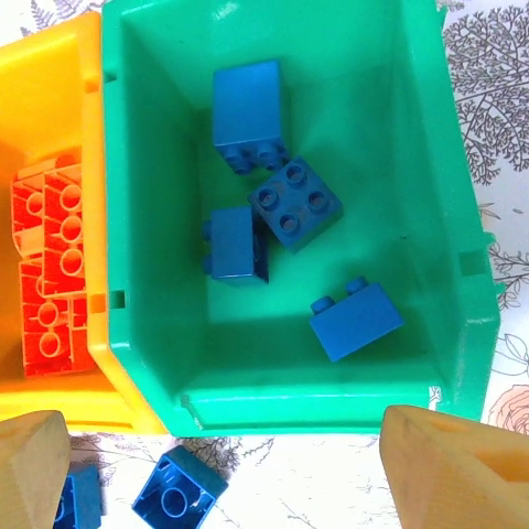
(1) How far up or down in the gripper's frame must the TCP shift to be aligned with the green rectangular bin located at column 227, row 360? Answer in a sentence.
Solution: Go 0.06 m down.
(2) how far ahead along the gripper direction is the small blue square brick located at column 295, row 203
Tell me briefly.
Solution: Estimated 0.12 m.
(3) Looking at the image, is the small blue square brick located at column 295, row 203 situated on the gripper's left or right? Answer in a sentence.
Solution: The answer is right.
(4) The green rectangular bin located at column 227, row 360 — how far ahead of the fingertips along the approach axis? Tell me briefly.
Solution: Around 0.10 m forward.
